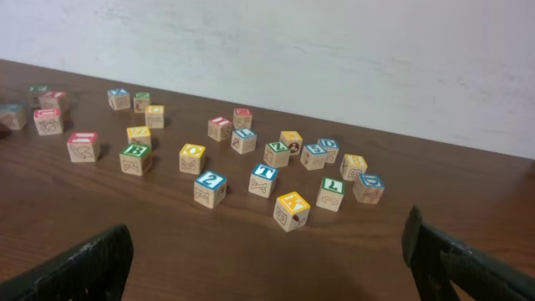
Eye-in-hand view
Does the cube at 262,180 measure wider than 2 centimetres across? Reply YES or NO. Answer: YES
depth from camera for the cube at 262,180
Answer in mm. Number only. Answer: 350
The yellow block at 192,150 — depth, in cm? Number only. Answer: 37.7
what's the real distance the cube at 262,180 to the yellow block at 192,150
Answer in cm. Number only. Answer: 10.8
